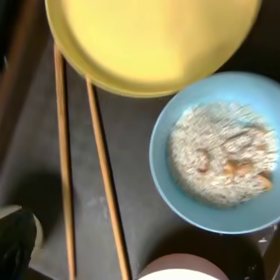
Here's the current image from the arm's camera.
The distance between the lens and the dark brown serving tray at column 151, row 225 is ten inches.
